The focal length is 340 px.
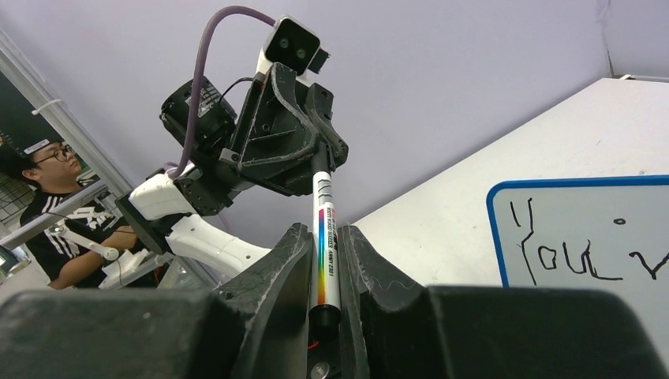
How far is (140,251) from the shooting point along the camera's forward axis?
1.43m

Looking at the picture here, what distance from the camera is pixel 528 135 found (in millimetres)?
726

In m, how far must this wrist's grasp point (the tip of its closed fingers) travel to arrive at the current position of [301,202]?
0.64

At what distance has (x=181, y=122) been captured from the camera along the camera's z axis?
0.33 m

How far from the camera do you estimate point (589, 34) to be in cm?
73.1

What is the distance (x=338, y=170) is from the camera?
0.78 meters

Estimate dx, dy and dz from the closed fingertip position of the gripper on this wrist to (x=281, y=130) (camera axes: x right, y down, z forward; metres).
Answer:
(-0.035, -0.062, 0.108)

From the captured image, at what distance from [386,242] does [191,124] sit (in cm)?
46.0

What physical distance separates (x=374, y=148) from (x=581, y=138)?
1.286 feet

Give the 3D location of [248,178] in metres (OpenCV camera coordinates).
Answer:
(-0.065, -0.008, 0.265)

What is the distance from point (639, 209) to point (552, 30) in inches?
26.27

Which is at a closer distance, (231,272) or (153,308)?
(153,308)

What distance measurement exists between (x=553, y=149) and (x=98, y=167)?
2.926ft

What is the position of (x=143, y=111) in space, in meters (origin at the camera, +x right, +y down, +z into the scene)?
(-0.371, -0.152, 0.668)

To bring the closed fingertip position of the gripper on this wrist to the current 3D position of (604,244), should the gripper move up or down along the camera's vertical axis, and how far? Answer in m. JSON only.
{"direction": "down", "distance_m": 0.021}

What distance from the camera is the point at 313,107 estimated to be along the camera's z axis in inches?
11.03

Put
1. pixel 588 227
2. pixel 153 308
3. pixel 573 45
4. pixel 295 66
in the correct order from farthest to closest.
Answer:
pixel 573 45 > pixel 295 66 > pixel 588 227 > pixel 153 308

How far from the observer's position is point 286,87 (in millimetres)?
276

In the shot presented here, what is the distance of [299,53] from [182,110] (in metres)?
0.12

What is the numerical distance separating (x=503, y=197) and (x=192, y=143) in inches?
11.48

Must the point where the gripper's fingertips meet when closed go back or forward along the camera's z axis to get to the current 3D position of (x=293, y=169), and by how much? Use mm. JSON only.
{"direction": "forward", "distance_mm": 99}

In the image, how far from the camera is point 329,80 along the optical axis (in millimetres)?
701

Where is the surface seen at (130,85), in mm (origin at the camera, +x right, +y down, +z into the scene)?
(-384, -197, 647)

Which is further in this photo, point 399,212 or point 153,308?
point 399,212

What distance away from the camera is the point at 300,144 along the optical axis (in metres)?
0.22

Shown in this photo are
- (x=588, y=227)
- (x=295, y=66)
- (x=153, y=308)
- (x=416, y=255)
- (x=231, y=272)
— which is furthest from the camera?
(x=416, y=255)
